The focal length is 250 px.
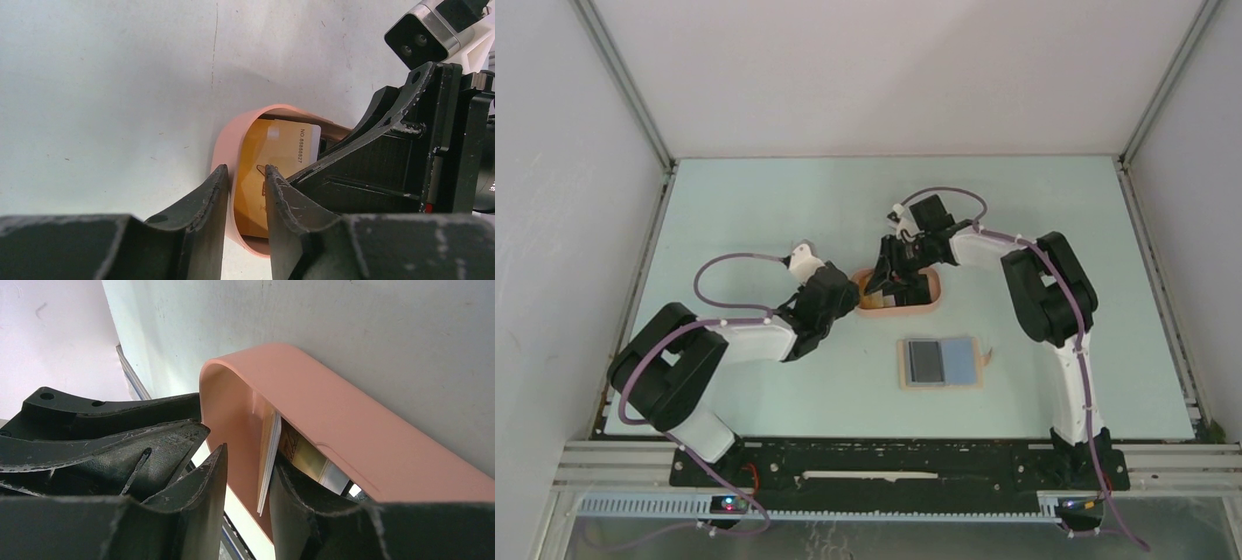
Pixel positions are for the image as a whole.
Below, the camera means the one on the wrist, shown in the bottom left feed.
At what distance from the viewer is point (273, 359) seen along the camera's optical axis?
0.115m

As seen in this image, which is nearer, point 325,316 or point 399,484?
point 399,484

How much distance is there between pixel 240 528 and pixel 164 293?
0.312 meters

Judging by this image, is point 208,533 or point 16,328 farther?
point 16,328

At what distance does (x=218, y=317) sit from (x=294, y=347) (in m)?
0.083

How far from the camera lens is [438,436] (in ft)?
0.299

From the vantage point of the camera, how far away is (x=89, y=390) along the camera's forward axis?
0.678m

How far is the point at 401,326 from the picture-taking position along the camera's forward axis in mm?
87

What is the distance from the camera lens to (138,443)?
0.142 meters

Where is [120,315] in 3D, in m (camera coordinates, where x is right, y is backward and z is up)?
(-0.236, -0.456, 0.192)

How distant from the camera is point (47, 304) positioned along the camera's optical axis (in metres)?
0.493

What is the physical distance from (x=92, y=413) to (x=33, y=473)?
48mm

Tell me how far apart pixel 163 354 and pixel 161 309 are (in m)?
0.072

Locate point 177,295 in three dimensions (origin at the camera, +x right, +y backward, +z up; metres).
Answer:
(-0.065, -0.226, 0.112)

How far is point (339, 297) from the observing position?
0.334 feet

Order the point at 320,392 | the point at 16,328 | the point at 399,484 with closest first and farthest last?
the point at 399,484 → the point at 320,392 → the point at 16,328

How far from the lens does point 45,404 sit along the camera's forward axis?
164 millimetres

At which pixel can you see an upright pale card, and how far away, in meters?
(267, 461), 0.132 meters
